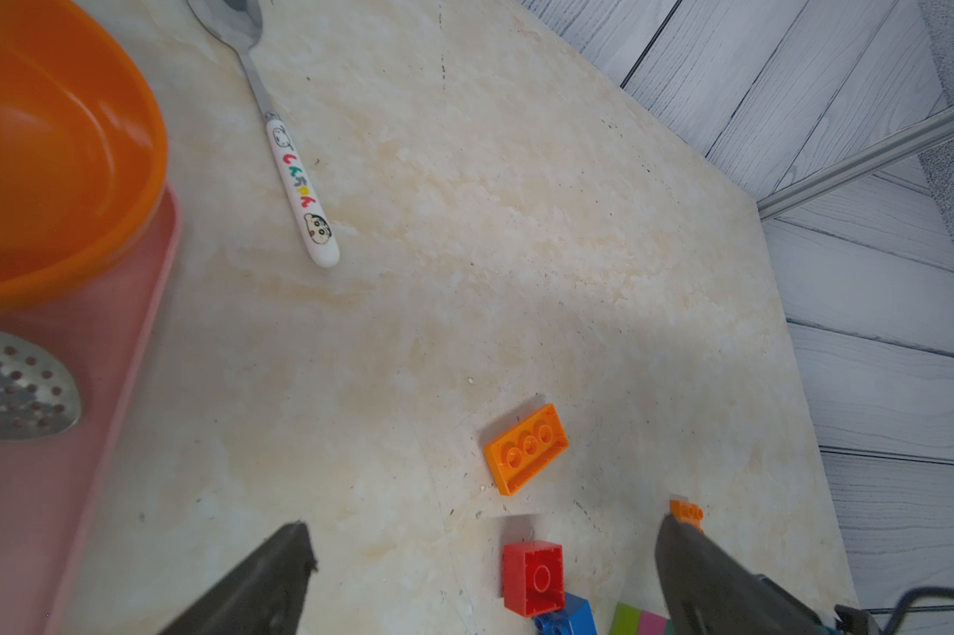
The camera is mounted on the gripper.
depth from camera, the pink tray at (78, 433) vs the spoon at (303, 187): closer
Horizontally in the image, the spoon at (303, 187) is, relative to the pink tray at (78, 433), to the right.
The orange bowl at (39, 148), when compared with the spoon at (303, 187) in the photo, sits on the left.
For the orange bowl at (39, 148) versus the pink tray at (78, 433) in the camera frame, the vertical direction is up.
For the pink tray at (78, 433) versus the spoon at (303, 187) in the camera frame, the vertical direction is down.
